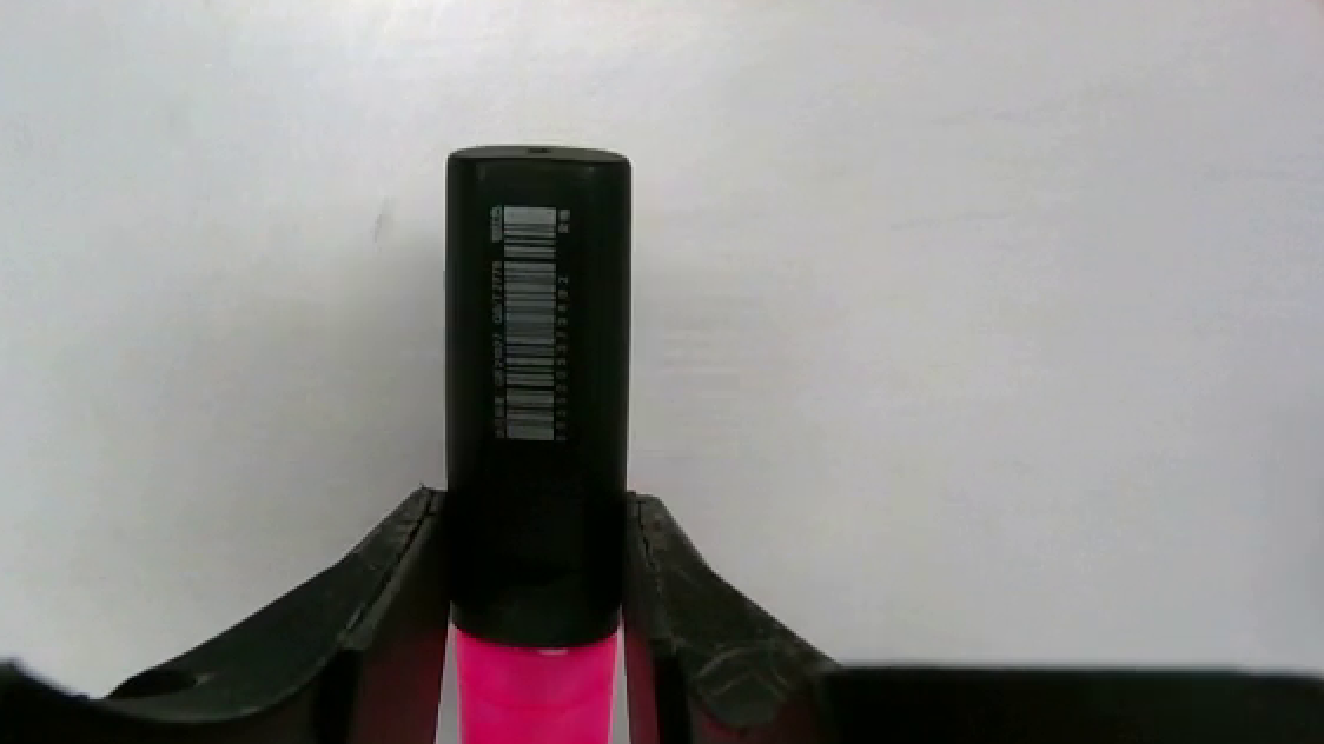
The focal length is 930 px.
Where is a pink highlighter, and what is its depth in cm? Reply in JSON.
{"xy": [538, 215], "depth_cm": 11.8}
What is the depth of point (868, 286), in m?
0.220
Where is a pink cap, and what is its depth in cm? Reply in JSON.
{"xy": [533, 707], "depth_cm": 4.0}
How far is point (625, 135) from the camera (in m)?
0.204
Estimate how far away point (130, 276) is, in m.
0.203
